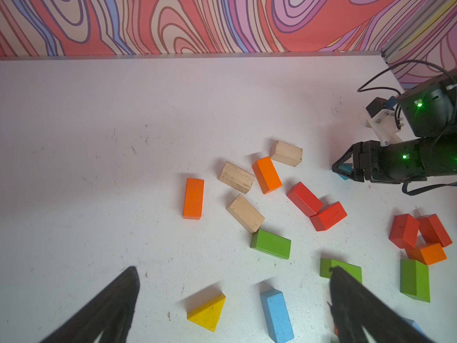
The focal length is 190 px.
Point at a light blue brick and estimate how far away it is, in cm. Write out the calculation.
Location: (277, 317)
Edges: (265, 319), (287, 313)
Apparent size = sqrt((287 - 265)^2 + (319 - 313)^2) = 23 px
Physical size ≈ 3.4 cm
Distance = focal length * physical size / apparent size = 190 * 3.4 / 23 = 28.1 cm
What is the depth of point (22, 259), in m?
0.26
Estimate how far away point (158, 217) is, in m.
0.32
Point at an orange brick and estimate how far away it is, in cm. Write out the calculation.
Location: (429, 254)
Edges: (411, 259), (442, 249)
Apparent size = sqrt((442 - 411)^2 + (259 - 249)^2) = 33 px
Physical size ≈ 6.4 cm
Distance = focal length * physical size / apparent size = 190 * 6.4 / 33 = 36.8 cm
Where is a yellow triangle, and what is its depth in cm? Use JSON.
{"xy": [204, 315], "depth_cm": 26.5}
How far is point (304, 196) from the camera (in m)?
0.36
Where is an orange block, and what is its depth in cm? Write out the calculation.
Location: (263, 167)
Edges: (259, 159), (273, 190)
Apparent size = sqrt((273 - 259)^2 + (190 - 159)^2) = 34 px
Physical size ≈ 6.1 cm
Distance = focal length * physical size / apparent size = 190 * 6.1 / 34 = 34.1 cm
